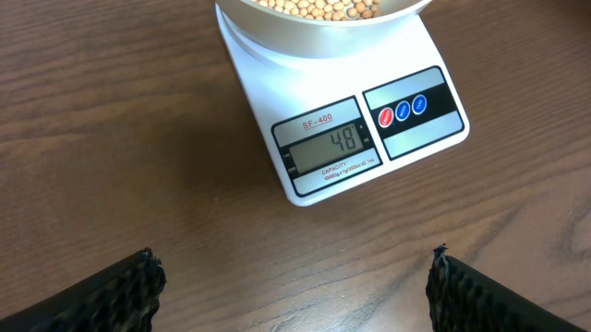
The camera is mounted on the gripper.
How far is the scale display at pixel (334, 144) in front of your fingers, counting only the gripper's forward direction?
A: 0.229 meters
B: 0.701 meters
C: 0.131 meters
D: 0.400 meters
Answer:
C
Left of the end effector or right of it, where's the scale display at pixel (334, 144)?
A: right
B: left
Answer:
A
